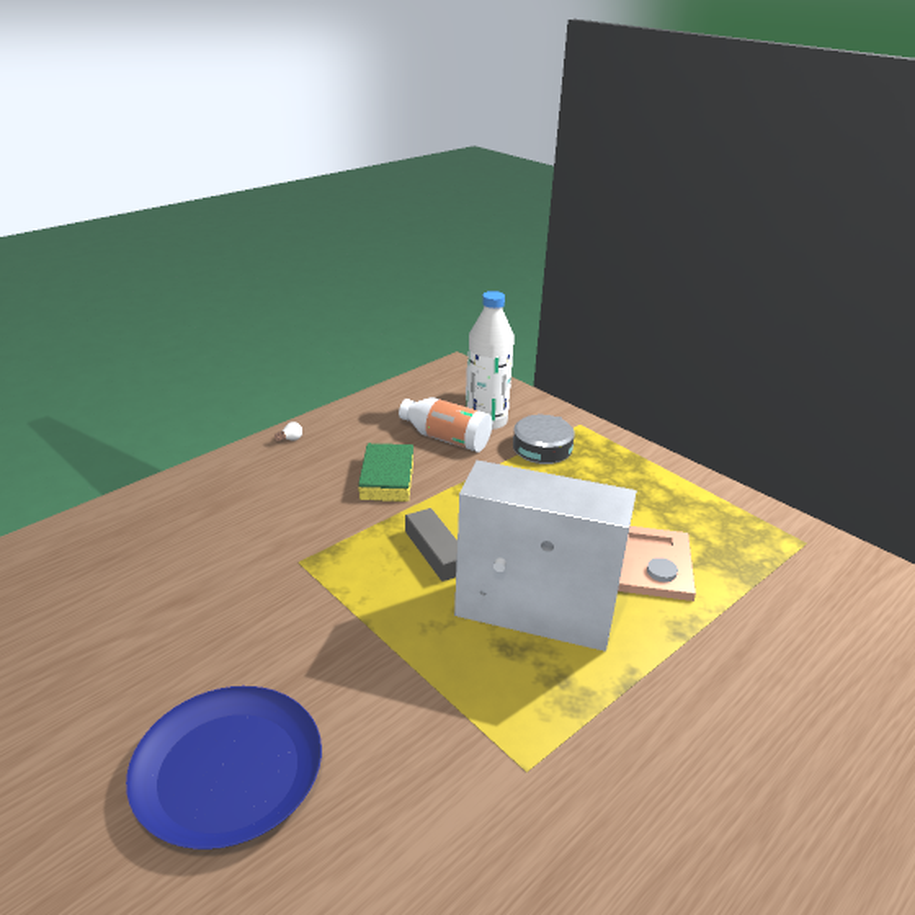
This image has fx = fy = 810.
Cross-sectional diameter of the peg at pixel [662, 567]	3.4 centimetres
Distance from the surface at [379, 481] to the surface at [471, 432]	15.8 centimetres
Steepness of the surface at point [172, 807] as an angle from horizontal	2 degrees
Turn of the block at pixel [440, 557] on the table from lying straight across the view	63 degrees
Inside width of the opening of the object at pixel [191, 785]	15.9 centimetres
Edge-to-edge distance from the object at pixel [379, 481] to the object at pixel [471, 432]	4.8 centimetres
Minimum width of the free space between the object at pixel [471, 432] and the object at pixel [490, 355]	2.2 centimetres
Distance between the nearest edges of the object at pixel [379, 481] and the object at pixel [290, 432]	10.7 centimetres
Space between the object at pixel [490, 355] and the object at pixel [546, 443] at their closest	3.9 centimetres
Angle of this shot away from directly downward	57 degrees
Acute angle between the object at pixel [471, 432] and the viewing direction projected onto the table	62 degrees
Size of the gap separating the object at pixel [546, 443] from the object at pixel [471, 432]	3.3 centimetres
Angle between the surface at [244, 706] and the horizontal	25 degrees
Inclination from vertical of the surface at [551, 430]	90 degrees
